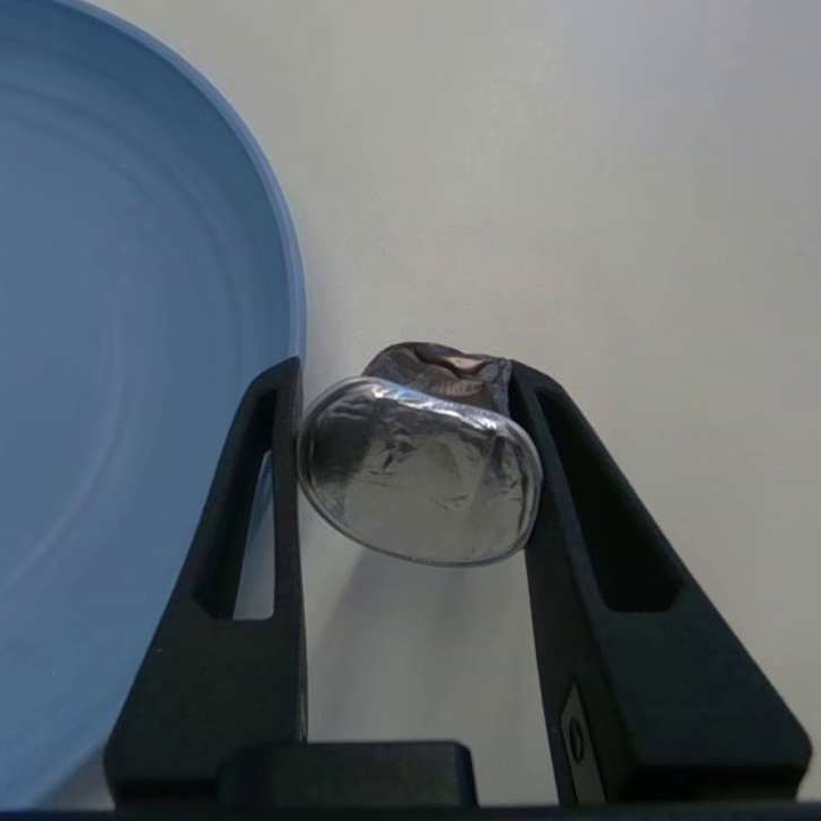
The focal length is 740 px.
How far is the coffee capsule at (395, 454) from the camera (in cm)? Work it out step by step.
Physical size ≈ 3.3 cm
Endpoints: (298, 454), (537, 454)
Apparent size = 537 - 298 = 239 px
Depth = focal length * physical size / apparent size = 740 * 3.3 / 239 = 10.2 cm
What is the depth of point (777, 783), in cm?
6.3
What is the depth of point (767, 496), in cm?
15.5
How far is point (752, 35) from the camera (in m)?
0.212
